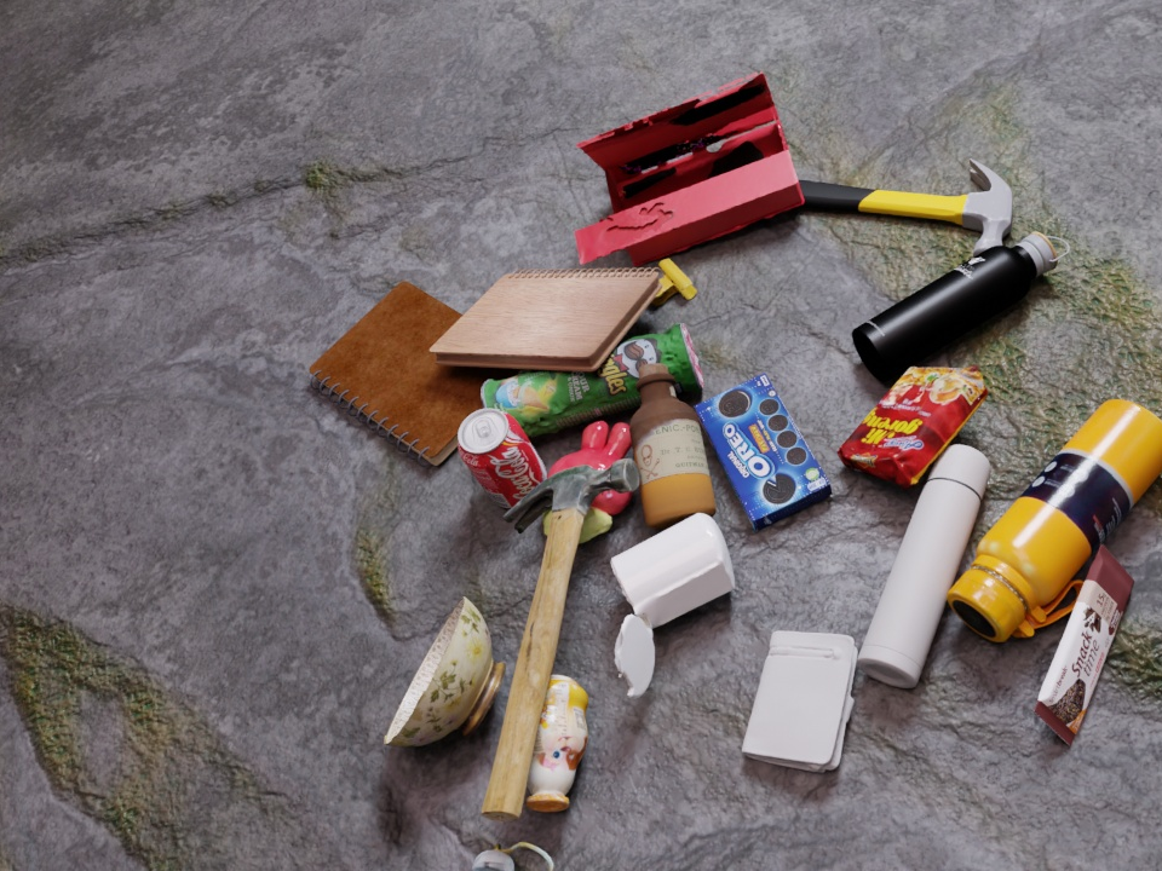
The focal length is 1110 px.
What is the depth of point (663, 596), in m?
0.935
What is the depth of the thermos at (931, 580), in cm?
96.7
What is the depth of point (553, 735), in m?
0.918
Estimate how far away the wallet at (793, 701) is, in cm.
94.0
